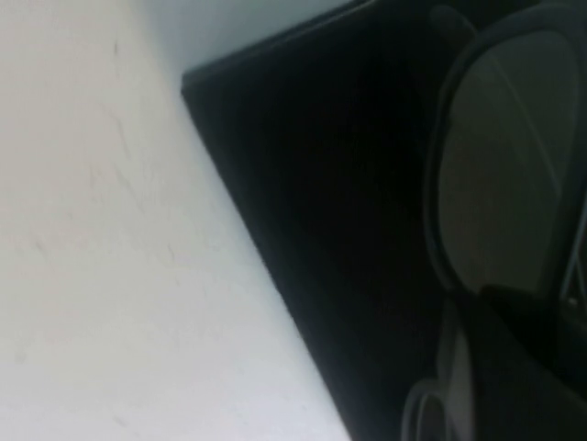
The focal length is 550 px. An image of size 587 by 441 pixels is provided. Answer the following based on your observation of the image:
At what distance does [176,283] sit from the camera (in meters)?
0.22

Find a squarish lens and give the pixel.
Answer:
(500,165)

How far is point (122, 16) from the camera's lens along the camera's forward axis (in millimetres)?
194

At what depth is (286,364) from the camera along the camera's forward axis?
237mm

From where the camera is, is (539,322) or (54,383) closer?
(539,322)

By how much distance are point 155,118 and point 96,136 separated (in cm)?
2.3

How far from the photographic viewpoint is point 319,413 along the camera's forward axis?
0.24 metres

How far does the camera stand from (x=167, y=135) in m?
0.21

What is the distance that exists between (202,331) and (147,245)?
1.68 inches

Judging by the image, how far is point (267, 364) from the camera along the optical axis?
236mm

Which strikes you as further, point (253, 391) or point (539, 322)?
point (253, 391)

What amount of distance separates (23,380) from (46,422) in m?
0.02

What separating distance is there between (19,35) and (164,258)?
95mm

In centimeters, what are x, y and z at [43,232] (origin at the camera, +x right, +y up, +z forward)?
(-9.3, -0.2, 21.5)

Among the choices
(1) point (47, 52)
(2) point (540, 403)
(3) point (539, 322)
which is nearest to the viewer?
(2) point (540, 403)

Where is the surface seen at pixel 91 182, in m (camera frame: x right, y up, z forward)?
(-0.074, 0.017, 0.211)

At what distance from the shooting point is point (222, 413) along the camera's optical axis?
0.789ft

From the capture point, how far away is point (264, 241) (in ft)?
0.73
